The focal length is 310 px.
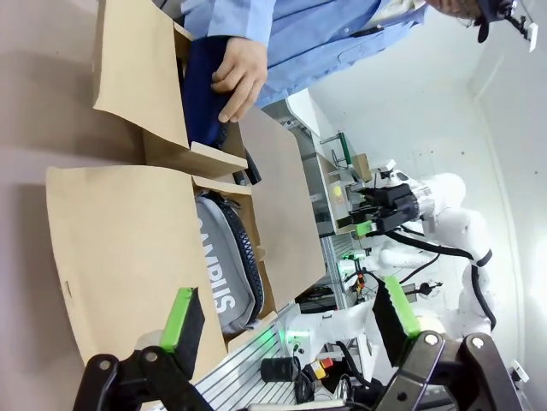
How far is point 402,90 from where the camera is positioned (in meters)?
2.926

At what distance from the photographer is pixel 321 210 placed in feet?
7.977

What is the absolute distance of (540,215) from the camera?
214.1 cm

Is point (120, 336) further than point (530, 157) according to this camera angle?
No

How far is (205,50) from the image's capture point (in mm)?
448

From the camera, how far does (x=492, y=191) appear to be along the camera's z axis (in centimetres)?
273.0

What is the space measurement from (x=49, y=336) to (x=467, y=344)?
1.116 ft

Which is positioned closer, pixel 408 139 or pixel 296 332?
pixel 296 332

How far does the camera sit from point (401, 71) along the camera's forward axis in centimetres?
261.0

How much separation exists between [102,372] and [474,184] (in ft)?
11.590

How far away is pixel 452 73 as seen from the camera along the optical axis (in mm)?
2627

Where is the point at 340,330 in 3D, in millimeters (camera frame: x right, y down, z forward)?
(226, 403, 975)

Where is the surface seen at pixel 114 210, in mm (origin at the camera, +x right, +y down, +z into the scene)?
(-157, 0, 281)

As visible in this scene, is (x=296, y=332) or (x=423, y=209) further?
(x=296, y=332)

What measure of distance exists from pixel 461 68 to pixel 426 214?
113.02 inches

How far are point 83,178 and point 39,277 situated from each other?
0.373 ft

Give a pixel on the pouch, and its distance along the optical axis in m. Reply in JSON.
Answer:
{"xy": [224, 275], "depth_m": 0.451}

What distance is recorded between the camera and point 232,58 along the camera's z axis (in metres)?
0.425
